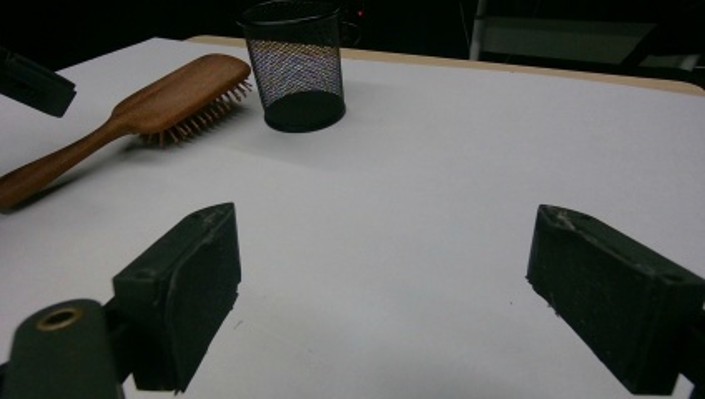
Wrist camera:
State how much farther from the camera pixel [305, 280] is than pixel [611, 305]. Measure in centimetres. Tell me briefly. Looks like 13.6 centimeters.
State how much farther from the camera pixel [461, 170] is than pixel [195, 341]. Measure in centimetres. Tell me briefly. Looks like 20.6 centimeters.
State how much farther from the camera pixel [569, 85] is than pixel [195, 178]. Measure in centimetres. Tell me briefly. Looks like 8.6 centimeters.
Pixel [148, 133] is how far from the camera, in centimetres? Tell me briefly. Depth: 31.9 centimeters.
